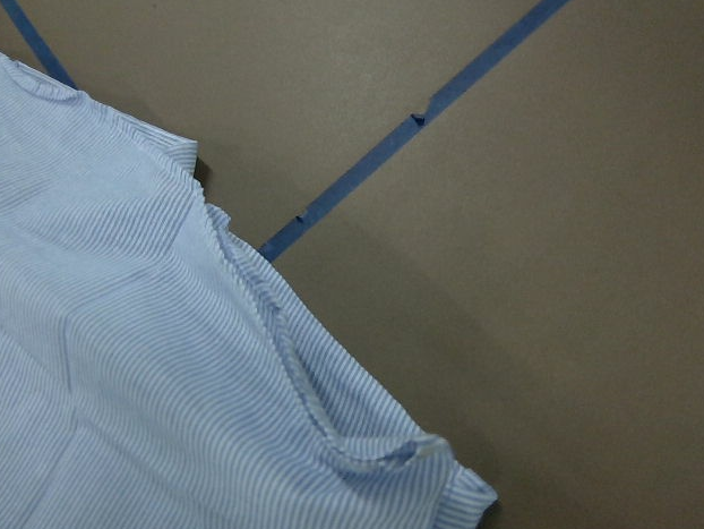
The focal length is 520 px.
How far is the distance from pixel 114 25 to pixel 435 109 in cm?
20.9

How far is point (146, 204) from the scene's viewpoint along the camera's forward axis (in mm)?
254

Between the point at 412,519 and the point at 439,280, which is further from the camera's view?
the point at 439,280

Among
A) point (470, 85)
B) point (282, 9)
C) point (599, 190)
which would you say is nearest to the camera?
point (599, 190)

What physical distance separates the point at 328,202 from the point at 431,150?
0.171ft

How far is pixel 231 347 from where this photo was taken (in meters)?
0.222

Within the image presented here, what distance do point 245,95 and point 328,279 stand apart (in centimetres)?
11.3

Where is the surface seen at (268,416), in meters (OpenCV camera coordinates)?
(-0.033, 0.060, 0.208)

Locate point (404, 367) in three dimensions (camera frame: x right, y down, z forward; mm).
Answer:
(21, 41, 211)

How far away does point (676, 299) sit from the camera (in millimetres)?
194

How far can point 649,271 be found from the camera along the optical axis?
199mm

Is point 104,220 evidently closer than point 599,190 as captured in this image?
No

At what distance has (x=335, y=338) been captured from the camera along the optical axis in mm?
220

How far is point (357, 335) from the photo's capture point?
0.219 metres

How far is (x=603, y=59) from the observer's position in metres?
0.227

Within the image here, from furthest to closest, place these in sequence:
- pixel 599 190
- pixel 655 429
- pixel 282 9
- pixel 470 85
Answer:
pixel 282 9
pixel 470 85
pixel 599 190
pixel 655 429

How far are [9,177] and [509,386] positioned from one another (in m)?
0.280

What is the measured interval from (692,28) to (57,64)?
13.28 inches

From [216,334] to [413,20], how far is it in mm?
178

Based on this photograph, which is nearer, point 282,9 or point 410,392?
point 410,392

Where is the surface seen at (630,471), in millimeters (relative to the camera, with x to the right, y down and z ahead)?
(97, 72, 182)

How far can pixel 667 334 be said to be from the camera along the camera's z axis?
0.192m

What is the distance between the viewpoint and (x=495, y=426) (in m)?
0.196
